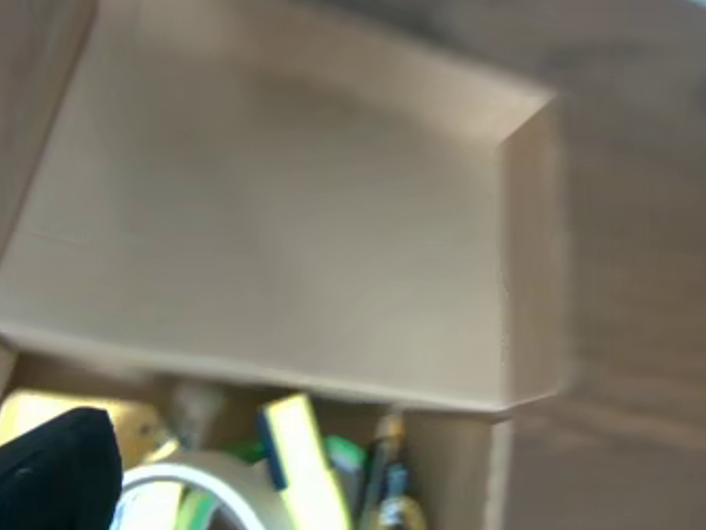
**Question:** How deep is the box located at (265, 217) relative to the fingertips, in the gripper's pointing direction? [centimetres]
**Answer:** I'd say 16.1 cm.

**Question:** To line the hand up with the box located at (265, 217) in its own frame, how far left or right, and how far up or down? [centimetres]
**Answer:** It's 6.1 cm left and 4.6 cm down.

